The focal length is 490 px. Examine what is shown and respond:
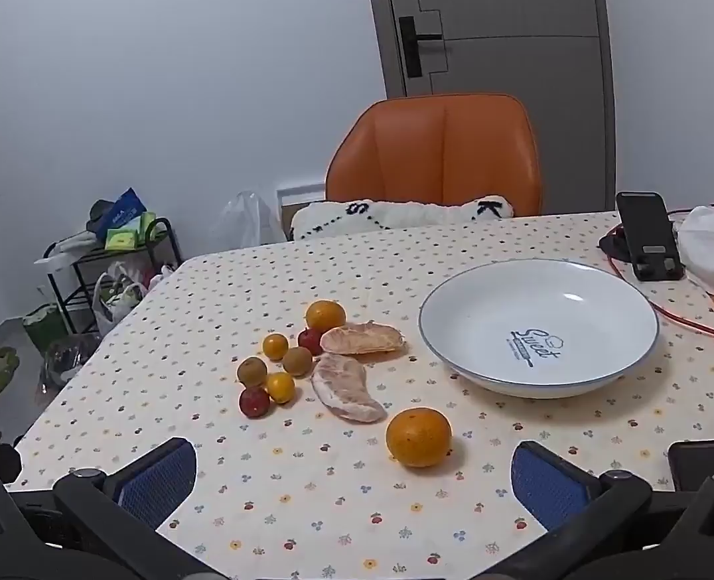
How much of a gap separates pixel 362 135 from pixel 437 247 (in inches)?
19.84

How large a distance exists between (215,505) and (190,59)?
1.87m

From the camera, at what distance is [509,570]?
58 millimetres

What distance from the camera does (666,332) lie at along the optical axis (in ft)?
1.29

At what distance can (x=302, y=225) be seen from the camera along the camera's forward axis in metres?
1.04

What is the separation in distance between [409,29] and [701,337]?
160.5 centimetres

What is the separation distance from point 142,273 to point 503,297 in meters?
1.83

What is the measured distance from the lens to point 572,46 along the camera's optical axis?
1.59m

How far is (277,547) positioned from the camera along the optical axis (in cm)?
27.2

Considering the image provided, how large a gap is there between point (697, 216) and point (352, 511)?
0.49 m

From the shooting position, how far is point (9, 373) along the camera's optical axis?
2.00 metres

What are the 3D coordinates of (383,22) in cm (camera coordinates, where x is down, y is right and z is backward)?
(-97.9, 9.7, -162.6)

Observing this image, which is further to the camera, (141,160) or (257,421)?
(141,160)

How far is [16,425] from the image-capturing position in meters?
1.63

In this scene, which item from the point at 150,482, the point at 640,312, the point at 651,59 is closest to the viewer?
the point at 150,482

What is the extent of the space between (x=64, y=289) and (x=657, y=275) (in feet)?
7.90

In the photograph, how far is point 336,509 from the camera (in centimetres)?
29.5

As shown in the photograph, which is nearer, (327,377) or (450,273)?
(327,377)

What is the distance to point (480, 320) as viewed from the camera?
45.2 centimetres

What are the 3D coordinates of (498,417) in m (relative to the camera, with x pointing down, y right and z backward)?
(0.093, 0.105, -0.346)

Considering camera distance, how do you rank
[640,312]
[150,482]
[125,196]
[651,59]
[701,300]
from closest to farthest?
[150,482], [640,312], [701,300], [651,59], [125,196]

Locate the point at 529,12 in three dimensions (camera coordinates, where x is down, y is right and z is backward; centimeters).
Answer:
(-103.6, 63.4, -154.7)

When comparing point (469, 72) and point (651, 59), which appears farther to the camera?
point (469, 72)
